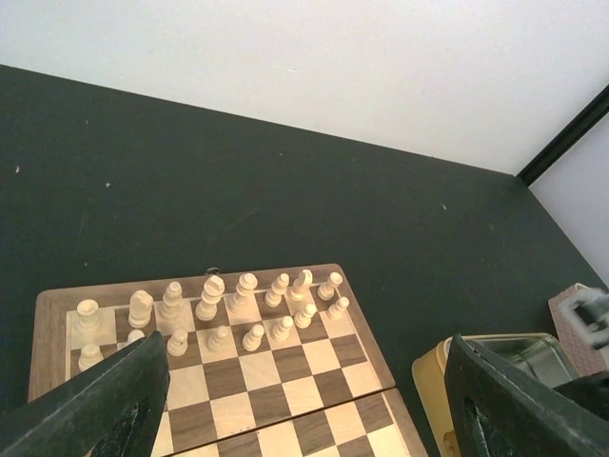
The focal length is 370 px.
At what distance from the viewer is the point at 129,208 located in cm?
40.6

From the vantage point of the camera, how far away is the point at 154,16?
0.491 m

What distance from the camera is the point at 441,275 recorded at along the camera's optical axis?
1.716 feet

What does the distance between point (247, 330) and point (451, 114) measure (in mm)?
595

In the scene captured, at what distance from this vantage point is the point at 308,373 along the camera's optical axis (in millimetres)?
330

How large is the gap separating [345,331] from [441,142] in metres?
0.538

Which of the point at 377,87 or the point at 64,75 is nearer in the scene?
the point at 64,75

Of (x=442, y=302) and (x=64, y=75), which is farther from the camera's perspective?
(x=64, y=75)

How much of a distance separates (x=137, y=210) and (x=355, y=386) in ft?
0.950

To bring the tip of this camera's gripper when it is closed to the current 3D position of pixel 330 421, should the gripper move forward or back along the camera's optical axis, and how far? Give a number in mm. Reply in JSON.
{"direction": "forward", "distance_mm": 214}

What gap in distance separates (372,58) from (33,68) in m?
0.494

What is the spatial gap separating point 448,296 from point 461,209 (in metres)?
0.221

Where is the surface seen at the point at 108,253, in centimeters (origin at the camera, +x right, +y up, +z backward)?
(-19.1, -2.2, -36.1)

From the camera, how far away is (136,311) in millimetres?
287

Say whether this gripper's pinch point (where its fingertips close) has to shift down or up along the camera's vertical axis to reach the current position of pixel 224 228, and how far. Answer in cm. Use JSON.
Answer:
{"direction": "up", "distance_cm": 3.7}

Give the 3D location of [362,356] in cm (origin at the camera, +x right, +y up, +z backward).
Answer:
(5.5, -12.1, -36.1)

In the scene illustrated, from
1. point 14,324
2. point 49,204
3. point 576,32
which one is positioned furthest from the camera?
point 576,32

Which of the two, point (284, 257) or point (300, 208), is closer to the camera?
point (284, 257)

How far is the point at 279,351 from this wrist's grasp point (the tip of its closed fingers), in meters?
0.251

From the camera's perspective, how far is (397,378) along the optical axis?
1.275 ft

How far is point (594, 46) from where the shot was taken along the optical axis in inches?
25.96

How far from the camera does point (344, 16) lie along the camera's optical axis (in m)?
0.538

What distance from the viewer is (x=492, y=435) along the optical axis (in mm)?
78

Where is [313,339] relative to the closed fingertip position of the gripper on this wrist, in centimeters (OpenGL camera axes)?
(0.7, -7.0, -25.9)

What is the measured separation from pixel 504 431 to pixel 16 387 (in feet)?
1.065

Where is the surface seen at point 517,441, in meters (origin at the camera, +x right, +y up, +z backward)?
(0.037, -0.037, -0.064)

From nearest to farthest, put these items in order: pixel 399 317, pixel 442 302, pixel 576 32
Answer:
pixel 399 317 < pixel 442 302 < pixel 576 32
